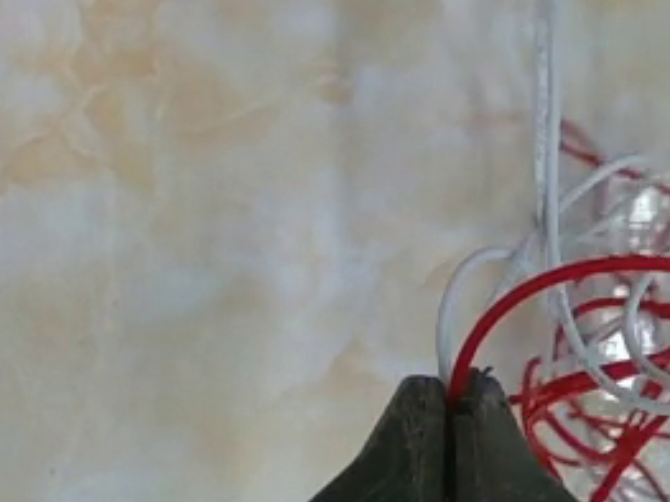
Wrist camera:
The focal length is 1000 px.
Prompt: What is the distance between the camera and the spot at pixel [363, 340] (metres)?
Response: The spot at pixel [363, 340] sits 0.215 metres from the camera.

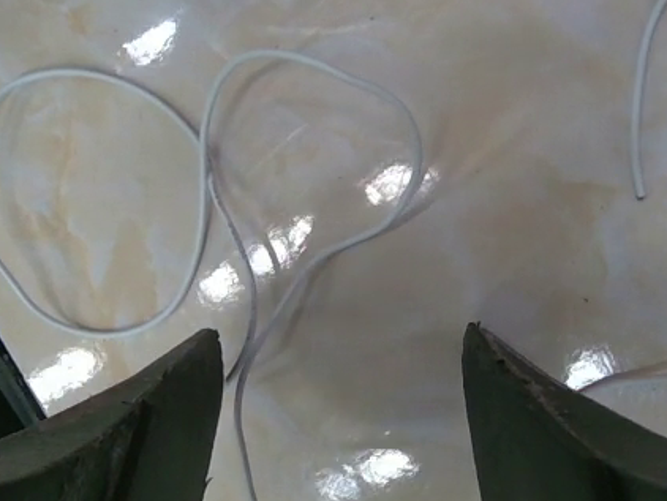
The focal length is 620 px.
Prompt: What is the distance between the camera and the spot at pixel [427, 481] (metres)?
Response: The spot at pixel [427, 481] sits 0.158 metres from the camera.

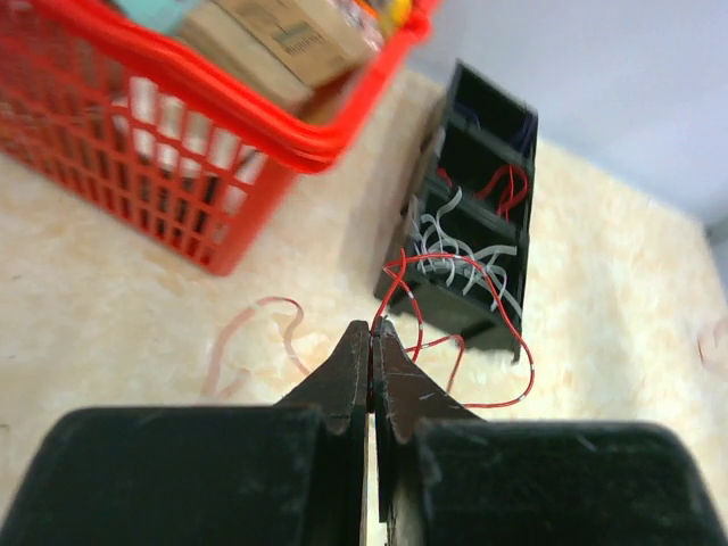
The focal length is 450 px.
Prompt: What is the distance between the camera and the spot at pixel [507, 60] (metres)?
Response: The spot at pixel [507, 60] sits 0.672 metres from the camera.

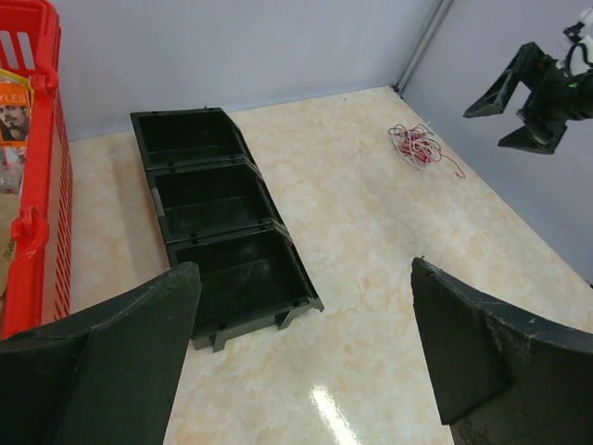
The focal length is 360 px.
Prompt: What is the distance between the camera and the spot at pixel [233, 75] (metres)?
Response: The spot at pixel [233, 75] sits 0.677 metres from the camera.

